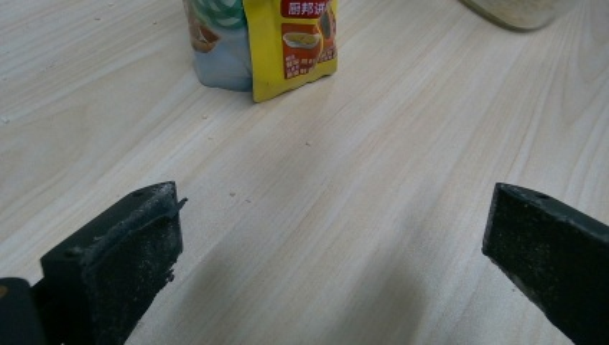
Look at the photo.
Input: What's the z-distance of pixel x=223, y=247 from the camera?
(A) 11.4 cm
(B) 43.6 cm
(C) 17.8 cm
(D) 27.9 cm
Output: (A)
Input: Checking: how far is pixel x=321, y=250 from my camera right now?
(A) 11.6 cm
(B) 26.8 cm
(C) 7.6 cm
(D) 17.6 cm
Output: (A)
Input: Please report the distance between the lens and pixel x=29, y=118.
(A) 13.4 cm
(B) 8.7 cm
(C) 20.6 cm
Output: (A)
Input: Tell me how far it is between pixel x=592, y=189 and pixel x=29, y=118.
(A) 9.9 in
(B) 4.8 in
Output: (A)
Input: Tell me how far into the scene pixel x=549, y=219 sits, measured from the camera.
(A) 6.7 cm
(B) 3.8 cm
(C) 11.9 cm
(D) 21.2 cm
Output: (A)
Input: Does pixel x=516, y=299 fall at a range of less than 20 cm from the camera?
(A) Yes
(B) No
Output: (A)
